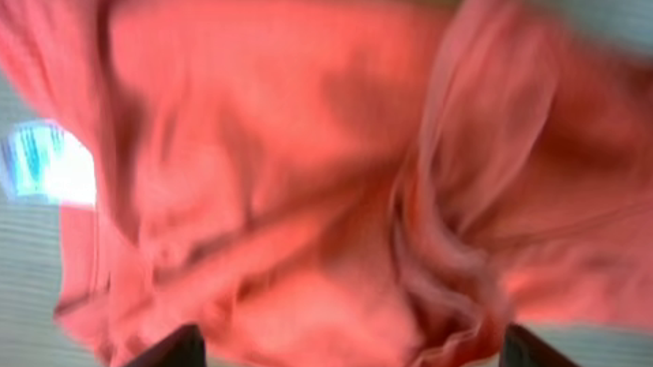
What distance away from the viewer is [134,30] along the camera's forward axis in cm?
13.7

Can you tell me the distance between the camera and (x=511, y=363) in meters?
0.087

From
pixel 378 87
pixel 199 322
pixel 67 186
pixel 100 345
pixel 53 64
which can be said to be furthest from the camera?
pixel 100 345

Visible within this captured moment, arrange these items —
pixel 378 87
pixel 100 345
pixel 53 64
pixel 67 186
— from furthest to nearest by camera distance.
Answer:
pixel 100 345, pixel 67 186, pixel 378 87, pixel 53 64

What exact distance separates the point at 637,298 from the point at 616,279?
0.023 metres

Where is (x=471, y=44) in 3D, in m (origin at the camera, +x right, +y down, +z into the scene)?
(0.044, -0.043, 0.133)

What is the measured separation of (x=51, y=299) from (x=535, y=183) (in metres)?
0.234

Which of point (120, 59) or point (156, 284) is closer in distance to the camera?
point (120, 59)

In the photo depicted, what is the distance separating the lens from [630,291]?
0.219m

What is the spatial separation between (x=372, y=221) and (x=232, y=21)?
0.088m

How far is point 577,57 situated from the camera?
133 mm

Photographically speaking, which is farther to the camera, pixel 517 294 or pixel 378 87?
pixel 517 294

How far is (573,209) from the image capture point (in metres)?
0.154

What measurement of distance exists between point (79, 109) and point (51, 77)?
0.012 metres

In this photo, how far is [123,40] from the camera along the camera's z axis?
0.137 m

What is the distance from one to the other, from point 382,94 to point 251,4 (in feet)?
0.169

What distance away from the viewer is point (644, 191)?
0.141 metres

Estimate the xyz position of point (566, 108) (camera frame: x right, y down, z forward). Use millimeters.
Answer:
(79, -25, 139)

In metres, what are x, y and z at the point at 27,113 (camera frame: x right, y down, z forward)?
(-0.111, -0.026, 0.172)

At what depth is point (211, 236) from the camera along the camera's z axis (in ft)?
0.588

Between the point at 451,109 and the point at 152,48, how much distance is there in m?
0.097

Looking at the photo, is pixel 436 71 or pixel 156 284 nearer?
pixel 436 71

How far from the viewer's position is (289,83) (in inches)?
6.08
